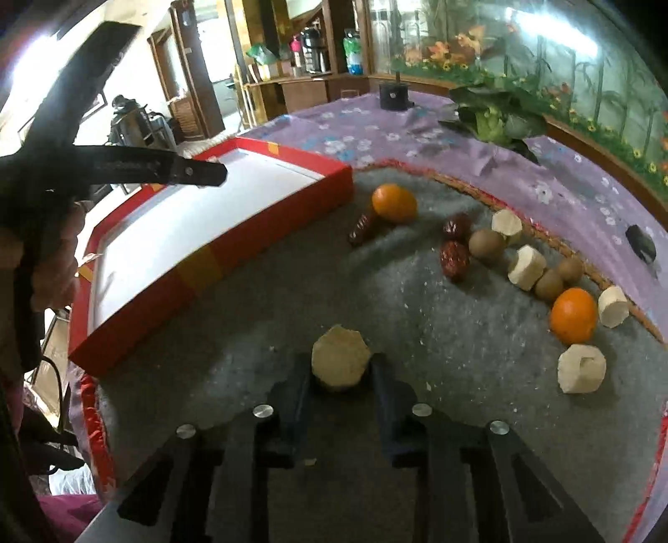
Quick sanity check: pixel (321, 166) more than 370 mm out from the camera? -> No.
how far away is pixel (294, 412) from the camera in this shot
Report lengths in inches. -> Maybe 3.1 in.
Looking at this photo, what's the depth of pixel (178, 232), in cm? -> Around 20.8 cm.
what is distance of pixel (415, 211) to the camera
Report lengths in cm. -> 17.3 cm.
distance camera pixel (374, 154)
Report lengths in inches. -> Approximately 10.5 in.
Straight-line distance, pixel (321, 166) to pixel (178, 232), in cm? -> About 14.9 cm.
